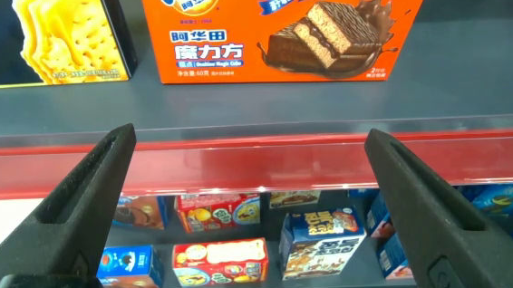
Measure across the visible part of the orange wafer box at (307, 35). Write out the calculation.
Real span ≈ 17.7 cm
Edge pixels: (150, 35), (407, 35)
Span in the image = 407 - 150 = 257 px
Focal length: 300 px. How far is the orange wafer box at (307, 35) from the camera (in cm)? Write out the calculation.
Distance = focal length * real span / span in the image = 300 * 17.7 / 257 = 20.7 cm
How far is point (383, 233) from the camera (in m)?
0.526
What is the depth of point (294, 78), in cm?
22.9
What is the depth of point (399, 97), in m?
0.222
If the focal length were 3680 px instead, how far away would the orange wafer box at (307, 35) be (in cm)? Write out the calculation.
Distance = focal length * real span / span in the image = 3680 * 17.7 / 257 = 253.4 cm
